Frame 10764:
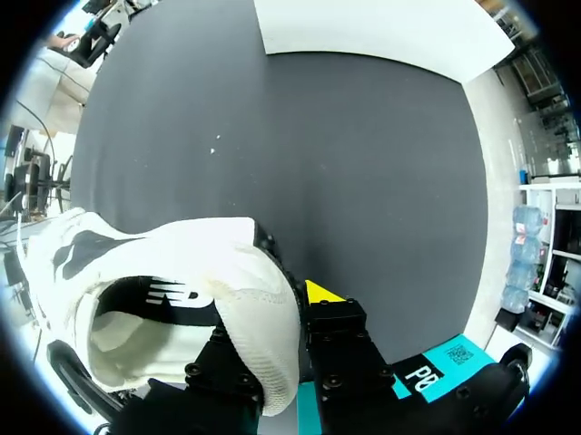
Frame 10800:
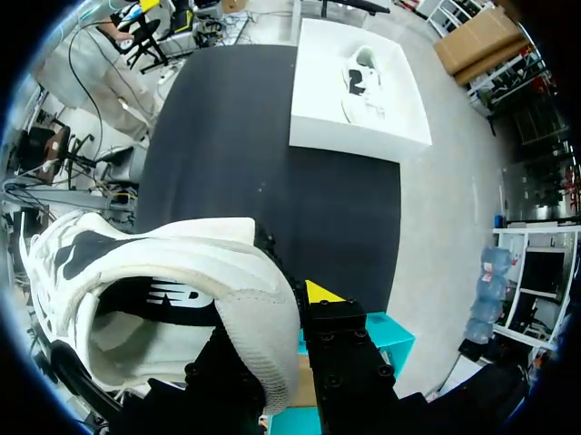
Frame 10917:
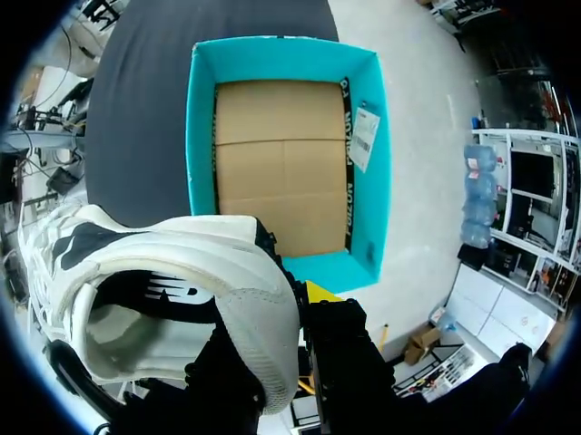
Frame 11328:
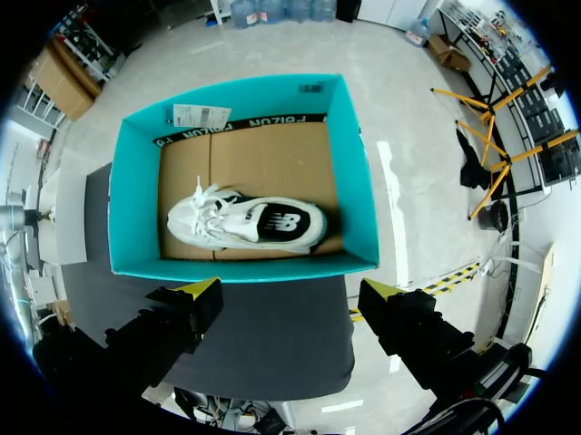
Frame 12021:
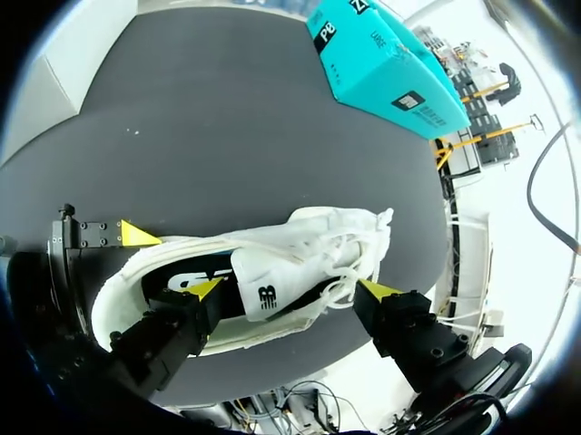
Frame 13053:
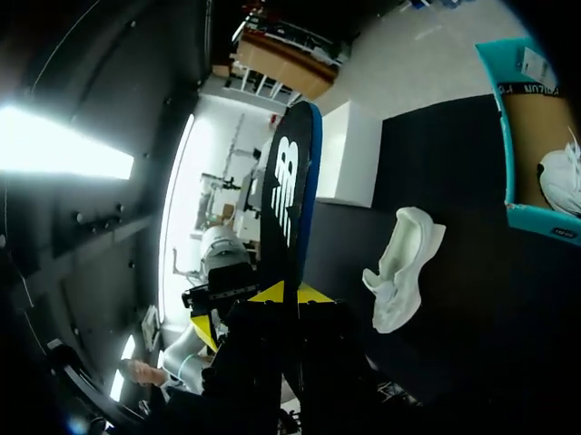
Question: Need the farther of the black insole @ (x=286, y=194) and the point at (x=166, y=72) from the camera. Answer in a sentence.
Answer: The point at (x=166, y=72) is more distant.

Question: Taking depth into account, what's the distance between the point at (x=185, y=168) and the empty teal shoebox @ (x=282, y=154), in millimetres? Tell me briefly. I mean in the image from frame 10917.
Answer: About 204 millimeters apart.

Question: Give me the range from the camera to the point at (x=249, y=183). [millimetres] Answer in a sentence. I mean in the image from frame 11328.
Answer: The point at (x=249, y=183) sits about 368 millimeters away.

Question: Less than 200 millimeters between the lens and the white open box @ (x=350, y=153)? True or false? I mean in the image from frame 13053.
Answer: False

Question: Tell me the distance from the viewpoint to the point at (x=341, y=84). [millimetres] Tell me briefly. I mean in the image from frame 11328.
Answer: About 237 millimeters from the camera.

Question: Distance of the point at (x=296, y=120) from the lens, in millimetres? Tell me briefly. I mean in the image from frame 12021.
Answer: 239 millimeters from the camera.

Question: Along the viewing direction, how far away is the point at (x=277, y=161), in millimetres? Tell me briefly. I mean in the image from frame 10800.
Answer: Close to 433 millimeters.

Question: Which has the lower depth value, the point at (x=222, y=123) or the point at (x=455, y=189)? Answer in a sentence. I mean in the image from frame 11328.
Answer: The closer one is the point at (x=222, y=123).

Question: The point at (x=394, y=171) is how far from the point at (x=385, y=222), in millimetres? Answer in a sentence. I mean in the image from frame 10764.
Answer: It comes to 52 millimeters.

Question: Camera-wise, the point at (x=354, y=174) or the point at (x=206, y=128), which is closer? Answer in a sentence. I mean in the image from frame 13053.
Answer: The point at (x=354, y=174) is nearer.

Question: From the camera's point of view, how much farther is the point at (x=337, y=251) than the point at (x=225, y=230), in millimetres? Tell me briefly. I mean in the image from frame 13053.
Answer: 242 millimeters behind.

